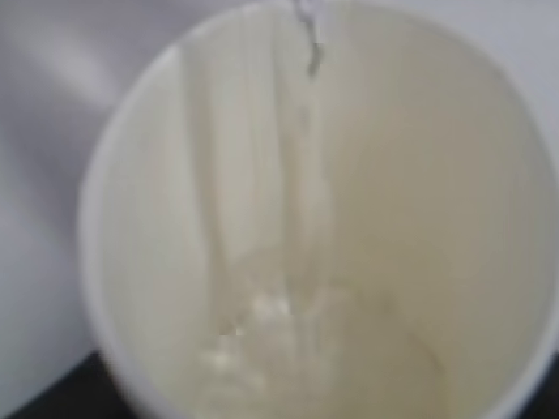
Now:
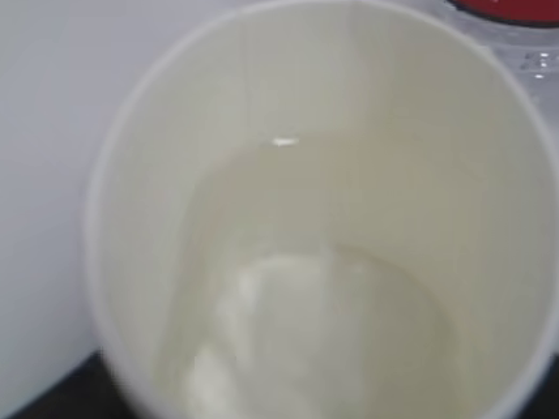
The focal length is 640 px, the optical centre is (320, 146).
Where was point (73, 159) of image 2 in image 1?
out of view
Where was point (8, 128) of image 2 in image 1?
out of view
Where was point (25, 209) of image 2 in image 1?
out of view
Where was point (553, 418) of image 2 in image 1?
on the gripper
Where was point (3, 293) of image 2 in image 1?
out of view
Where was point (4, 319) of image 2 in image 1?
out of view
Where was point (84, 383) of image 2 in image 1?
on the gripper
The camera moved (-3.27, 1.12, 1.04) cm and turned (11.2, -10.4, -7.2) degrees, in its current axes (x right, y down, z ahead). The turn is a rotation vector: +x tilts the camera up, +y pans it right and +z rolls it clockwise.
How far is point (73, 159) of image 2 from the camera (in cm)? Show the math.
In image 1: out of view, so can't triangulate
Estimated depth ≈ 23.1 cm
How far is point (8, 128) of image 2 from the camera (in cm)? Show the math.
In image 1: out of view, so can't triangulate
Estimated depth ≈ 24.4 cm
